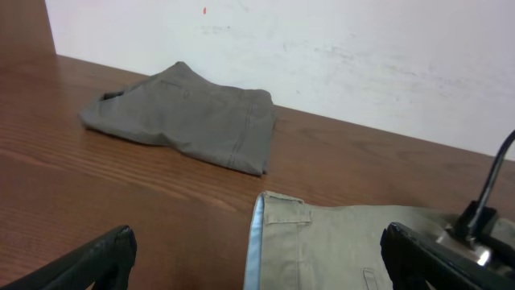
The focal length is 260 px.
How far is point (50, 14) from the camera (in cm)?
54.9
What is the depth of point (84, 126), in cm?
40.2
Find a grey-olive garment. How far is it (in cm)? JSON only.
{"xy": [315, 246], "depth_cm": 28.7}
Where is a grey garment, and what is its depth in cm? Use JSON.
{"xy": [179, 112], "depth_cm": 41.2}
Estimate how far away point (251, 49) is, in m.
0.538
